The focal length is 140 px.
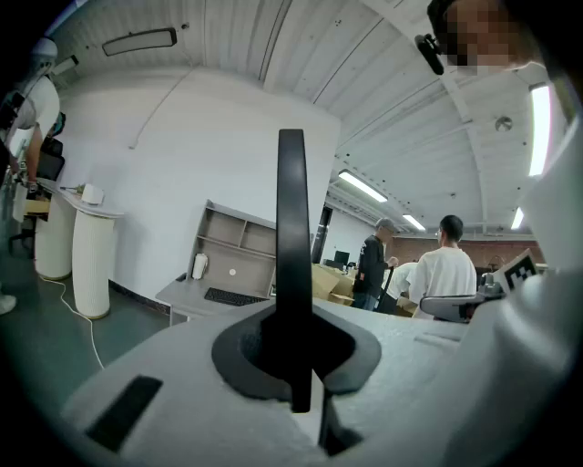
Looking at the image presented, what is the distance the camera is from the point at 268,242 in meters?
1.15

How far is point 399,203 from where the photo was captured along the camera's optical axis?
3.10 m

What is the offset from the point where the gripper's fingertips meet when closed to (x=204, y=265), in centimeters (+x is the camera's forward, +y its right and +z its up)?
(82.4, -68.2, -20.9)

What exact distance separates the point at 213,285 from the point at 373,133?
261.9 centimetres

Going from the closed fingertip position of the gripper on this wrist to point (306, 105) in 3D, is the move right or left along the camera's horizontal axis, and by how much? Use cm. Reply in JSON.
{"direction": "right", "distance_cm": 15.8}

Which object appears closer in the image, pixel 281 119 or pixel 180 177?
pixel 180 177

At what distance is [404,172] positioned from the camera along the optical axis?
202.2 centimetres

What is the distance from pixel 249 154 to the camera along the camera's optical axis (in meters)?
1.08

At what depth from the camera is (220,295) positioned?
794 millimetres

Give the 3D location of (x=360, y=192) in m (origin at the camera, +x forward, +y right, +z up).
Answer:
(3.197, 1.710, 0.980)

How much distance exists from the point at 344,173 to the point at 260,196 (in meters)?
1.54

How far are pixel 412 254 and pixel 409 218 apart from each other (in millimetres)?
2374

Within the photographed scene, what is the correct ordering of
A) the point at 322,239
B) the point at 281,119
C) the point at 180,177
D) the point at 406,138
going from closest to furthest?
the point at 180,177 → the point at 281,119 → the point at 406,138 → the point at 322,239

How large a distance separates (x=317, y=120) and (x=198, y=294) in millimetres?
1996

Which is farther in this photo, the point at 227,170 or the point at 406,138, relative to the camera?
the point at 406,138

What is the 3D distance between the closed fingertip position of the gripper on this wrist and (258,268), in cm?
108.9

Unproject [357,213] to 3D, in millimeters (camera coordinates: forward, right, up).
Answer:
(4363, 2194, 602)

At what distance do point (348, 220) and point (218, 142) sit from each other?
4354mm

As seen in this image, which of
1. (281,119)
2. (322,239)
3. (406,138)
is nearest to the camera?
(281,119)

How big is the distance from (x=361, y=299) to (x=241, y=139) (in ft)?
6.33

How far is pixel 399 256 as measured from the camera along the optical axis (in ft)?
15.07

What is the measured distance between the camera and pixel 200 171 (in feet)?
3.10

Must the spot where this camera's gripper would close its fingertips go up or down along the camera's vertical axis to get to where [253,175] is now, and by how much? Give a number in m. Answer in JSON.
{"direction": "up", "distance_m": 0.532}

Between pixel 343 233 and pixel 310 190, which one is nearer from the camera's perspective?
pixel 310 190

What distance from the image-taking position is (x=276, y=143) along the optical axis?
116.5 centimetres

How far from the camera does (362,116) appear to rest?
1366 mm

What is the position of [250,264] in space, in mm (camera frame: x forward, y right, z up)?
(1103, -346, -278)
